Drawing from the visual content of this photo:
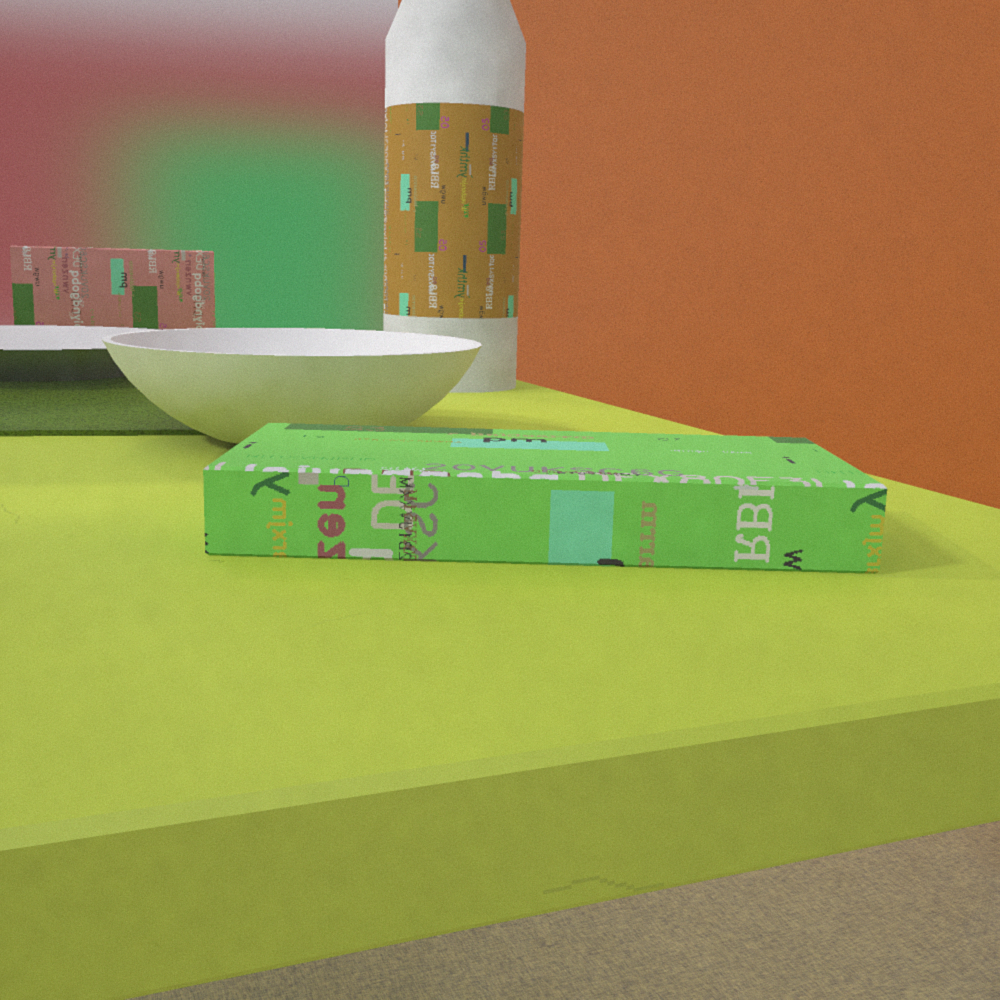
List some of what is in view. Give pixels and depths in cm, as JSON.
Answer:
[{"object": "box", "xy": [543, 499], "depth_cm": 28.0}]

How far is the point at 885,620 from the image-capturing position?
0.247m

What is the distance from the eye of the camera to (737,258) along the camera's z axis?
392.5cm

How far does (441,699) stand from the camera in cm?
19.6

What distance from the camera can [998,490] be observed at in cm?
321.8

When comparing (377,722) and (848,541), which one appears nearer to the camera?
(377,722)

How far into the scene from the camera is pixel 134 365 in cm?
40.9

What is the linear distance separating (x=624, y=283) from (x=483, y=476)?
422.9 centimetres

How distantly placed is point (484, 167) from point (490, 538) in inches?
15.00

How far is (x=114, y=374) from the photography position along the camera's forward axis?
636 millimetres

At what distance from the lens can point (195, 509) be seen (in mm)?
333

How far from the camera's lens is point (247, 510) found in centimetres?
28.0

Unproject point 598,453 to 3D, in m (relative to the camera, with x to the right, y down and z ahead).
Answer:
(0.026, -0.012, 0.313)

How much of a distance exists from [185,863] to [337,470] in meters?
0.134

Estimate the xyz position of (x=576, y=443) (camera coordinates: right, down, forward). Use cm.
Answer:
(2.1, -1.6, 32.9)

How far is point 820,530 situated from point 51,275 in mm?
646

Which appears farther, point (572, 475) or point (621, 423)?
point (621, 423)

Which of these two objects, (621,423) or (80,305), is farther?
(80,305)
